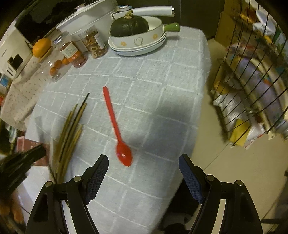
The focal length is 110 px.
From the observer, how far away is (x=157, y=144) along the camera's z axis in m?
0.196

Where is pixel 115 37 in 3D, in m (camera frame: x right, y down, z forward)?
(-0.069, -0.200, 0.223)

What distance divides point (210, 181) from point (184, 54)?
0.298m

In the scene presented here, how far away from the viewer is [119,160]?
0.645ft

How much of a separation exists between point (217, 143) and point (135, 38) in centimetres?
48.2

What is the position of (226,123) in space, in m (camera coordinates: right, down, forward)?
(0.320, 0.019, 0.351)

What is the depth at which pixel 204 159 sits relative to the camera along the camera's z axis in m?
0.391

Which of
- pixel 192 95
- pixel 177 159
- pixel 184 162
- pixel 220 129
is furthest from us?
pixel 220 129

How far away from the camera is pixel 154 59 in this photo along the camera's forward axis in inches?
10.55

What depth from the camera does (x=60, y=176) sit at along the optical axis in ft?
0.646

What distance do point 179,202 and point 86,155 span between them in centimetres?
31.8

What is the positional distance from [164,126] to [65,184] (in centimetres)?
17.9

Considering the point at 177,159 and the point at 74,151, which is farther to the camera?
the point at 74,151

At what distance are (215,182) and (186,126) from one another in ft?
0.467

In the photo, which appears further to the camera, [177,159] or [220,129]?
[220,129]

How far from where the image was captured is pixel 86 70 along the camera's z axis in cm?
30.7

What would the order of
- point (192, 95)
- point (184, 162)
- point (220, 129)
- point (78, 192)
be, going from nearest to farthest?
point (78, 192) < point (184, 162) < point (192, 95) < point (220, 129)

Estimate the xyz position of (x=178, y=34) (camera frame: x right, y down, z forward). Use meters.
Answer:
(0.117, -0.285, 0.296)

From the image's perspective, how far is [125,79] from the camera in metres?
0.258

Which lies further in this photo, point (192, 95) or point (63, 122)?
point (63, 122)

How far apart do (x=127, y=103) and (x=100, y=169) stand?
168 millimetres

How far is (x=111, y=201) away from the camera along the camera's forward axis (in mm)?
168

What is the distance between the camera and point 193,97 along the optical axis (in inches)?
8.41
